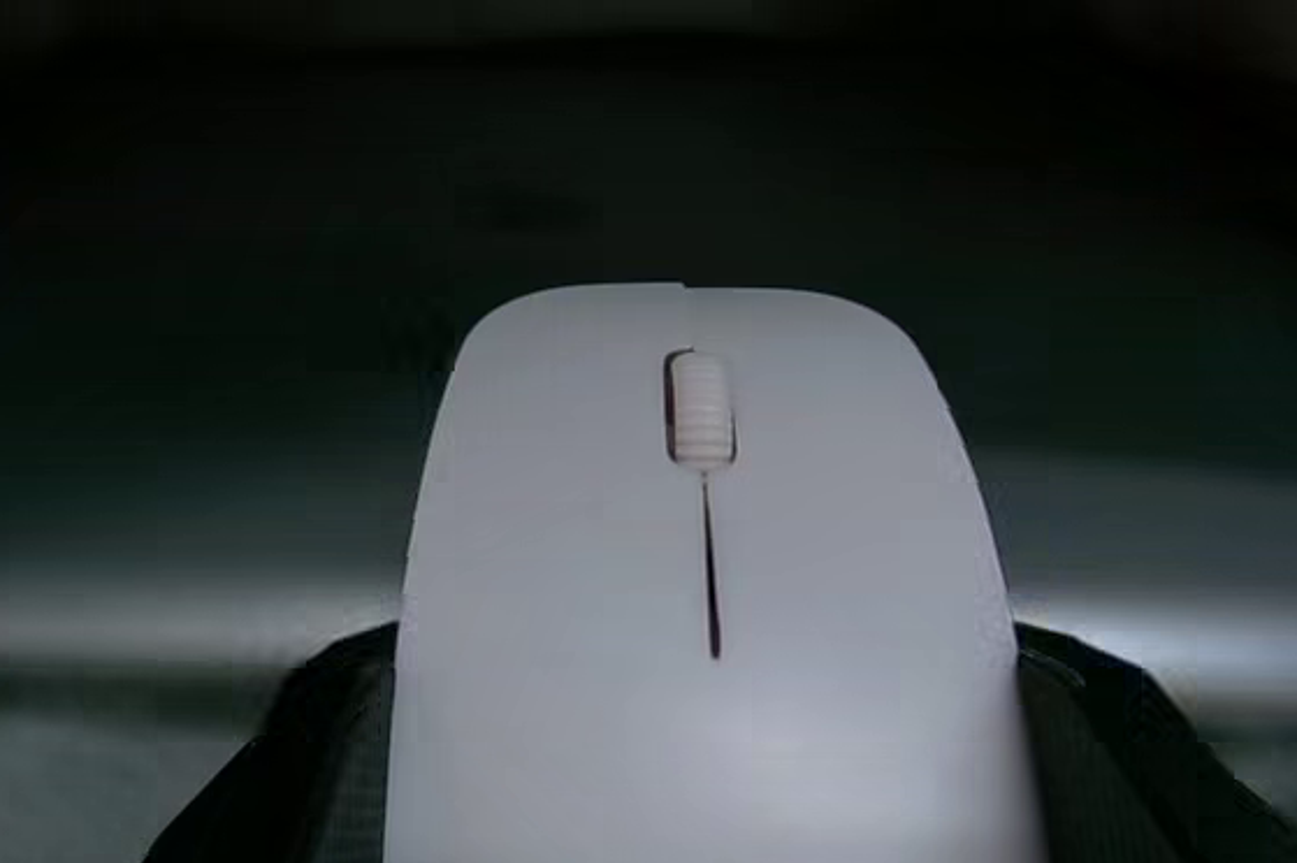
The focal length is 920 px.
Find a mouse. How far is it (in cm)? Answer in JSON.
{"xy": [720, 859], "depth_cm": 7.5}
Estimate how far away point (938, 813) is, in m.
0.077
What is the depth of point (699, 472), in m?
0.092
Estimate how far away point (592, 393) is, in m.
0.099
